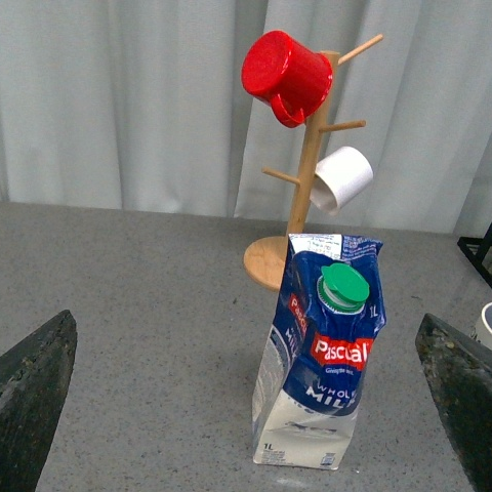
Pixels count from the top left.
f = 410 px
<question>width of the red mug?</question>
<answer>The width across the red mug works out to 2.5 in.</answer>
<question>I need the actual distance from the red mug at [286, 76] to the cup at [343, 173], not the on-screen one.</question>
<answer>The estimated distance from the cup at [343, 173] to the red mug at [286, 76] is 6.7 in.</answer>
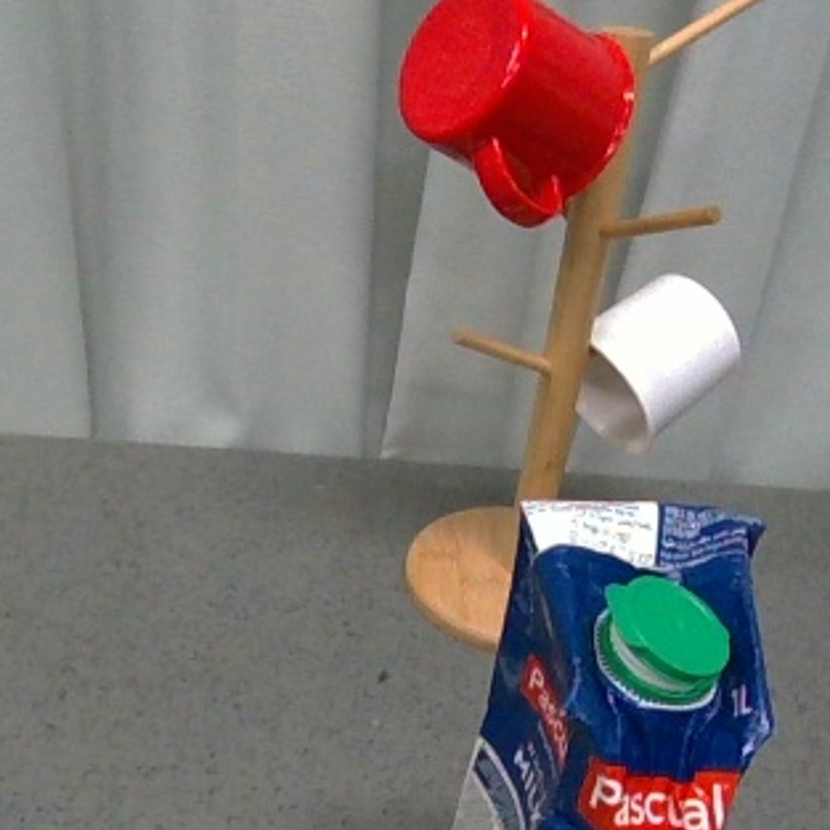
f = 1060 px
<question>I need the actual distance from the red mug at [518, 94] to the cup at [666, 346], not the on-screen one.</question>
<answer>The estimated distance from the cup at [666, 346] to the red mug at [518, 94] is 6.7 in.</answer>
